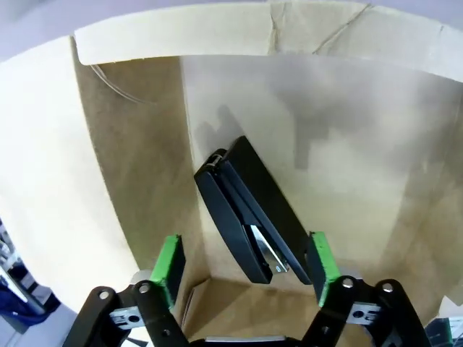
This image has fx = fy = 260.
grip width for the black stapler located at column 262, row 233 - 0.054 m.
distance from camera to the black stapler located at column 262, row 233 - 0.176 m.
